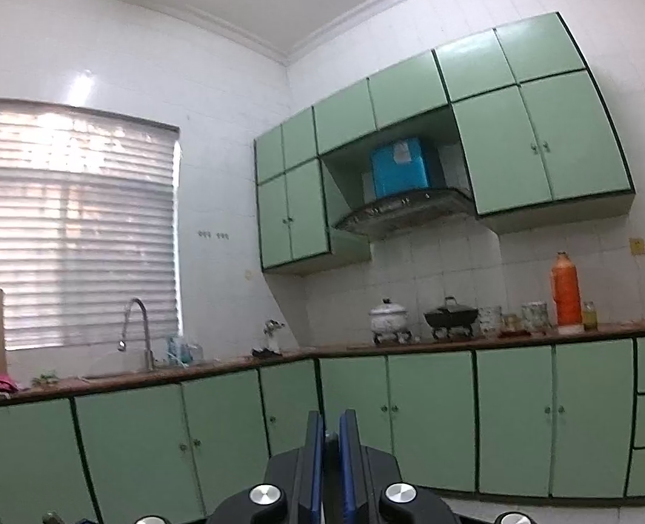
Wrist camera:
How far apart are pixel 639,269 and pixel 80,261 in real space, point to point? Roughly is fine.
3.0 m.
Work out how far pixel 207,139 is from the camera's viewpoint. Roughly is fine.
2.5 m.
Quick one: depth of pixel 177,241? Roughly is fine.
2.2 m.
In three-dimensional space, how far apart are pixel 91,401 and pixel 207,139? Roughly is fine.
2.0 m.
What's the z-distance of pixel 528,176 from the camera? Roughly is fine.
1.5 m.
